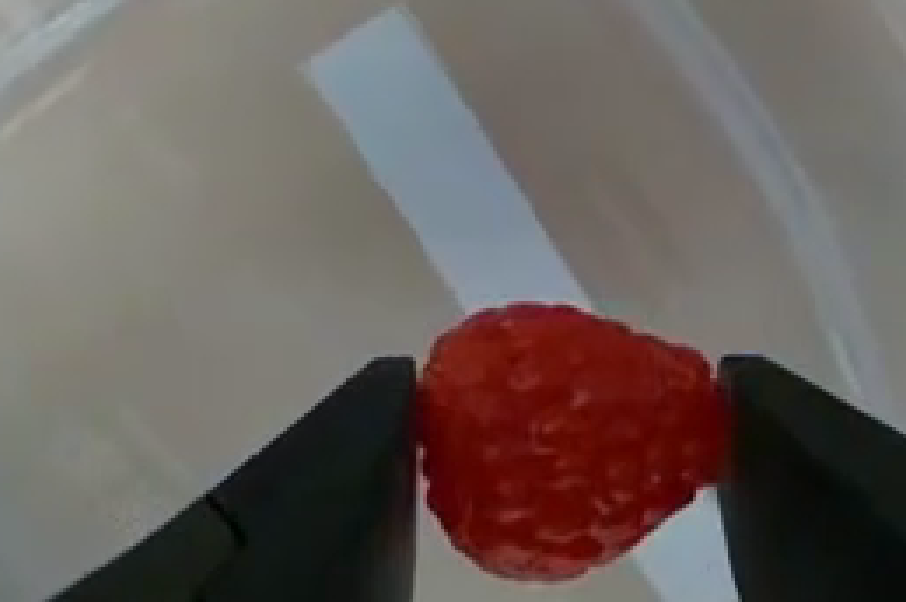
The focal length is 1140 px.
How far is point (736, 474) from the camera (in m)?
0.084
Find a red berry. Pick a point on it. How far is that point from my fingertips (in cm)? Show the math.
Where the fingertips would meet: at (538, 406), depth ≈ 11.0 cm
Red berry: at (568, 435), depth ≈ 9.6 cm
Forward = object depth − fingertip depth = 9.6 − 11.0 = -1.4 cm
Right of the fingertips ≈ 0.1 cm
Down from the fingertips ≈ 0.0 cm
Straight-line distance = √(forward² + right² + down²) = √((-1.4)² + 0.1² + 0.0²) = 1.4 cm
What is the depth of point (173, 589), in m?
0.062
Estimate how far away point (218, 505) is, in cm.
7.2
